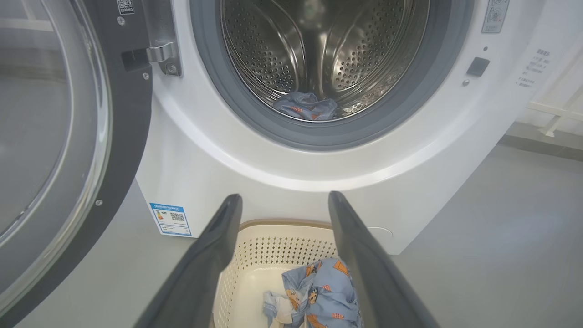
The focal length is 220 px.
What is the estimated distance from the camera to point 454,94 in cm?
30.5

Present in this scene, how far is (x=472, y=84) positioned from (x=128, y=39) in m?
0.406

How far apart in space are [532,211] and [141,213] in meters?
1.274

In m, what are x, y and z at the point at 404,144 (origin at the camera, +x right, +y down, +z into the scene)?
(0.180, -0.024, 0.357)

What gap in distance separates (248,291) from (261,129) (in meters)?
0.332

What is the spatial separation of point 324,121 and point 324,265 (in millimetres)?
267

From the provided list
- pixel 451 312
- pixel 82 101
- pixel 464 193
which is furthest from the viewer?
pixel 464 193

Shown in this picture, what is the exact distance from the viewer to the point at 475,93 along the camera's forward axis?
0.300 meters

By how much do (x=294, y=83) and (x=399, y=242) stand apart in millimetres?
471

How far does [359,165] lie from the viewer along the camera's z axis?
385mm

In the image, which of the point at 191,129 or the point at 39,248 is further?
the point at 191,129

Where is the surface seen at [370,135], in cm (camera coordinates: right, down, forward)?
(12.2, -3.7, 35.0)

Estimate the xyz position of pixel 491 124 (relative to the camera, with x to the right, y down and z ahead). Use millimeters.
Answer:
(288, -51, 315)

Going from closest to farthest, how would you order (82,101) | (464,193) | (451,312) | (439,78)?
(82,101) → (439,78) → (451,312) → (464,193)

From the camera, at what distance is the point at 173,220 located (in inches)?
18.02

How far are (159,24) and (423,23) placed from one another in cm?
32.1

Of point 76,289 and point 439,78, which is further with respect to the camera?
point 76,289

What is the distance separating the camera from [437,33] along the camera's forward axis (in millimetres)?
271

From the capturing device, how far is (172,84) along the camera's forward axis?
29.7 cm

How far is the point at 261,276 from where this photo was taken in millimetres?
476

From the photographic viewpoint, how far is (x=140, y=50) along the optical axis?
0.231 m

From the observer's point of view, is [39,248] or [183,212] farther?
[183,212]

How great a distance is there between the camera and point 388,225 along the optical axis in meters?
0.469
